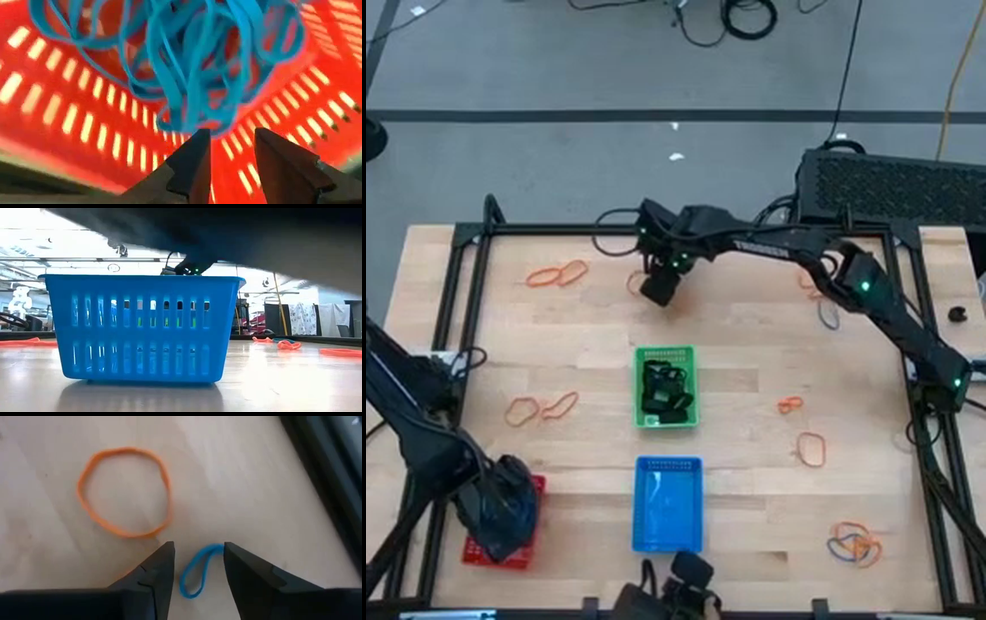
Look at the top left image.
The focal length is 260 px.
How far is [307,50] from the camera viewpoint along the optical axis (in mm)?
141

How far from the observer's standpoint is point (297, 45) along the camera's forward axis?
0.115m

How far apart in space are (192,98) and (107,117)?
0.124 ft

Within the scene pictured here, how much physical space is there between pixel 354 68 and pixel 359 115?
23 mm

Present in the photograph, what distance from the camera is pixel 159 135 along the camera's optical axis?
136mm

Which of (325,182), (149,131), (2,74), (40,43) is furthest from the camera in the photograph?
(149,131)

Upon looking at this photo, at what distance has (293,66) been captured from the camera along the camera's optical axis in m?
0.147

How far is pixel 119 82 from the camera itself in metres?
0.131

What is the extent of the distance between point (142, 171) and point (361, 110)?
107mm

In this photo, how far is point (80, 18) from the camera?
113 millimetres

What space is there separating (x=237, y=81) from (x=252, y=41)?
0.91 inches

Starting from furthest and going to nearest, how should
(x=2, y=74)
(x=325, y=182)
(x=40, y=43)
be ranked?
1. (x=40, y=43)
2. (x=2, y=74)
3. (x=325, y=182)

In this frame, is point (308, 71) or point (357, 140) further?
point (308, 71)

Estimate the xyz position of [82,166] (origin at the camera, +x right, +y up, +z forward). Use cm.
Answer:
(-3.3, -2.2, 9.2)

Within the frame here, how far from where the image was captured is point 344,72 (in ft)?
0.420

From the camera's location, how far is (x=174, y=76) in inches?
4.61

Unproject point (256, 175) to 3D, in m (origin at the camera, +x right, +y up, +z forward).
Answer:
(0.042, -0.041, 0.142)

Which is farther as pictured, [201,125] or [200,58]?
[201,125]

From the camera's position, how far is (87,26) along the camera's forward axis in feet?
0.382

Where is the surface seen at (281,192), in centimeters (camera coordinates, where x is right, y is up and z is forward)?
(2.9, -2.7, 7.5)

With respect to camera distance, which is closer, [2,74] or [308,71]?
[2,74]

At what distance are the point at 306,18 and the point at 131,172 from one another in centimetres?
10.8

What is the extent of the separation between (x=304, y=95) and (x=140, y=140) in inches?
3.65
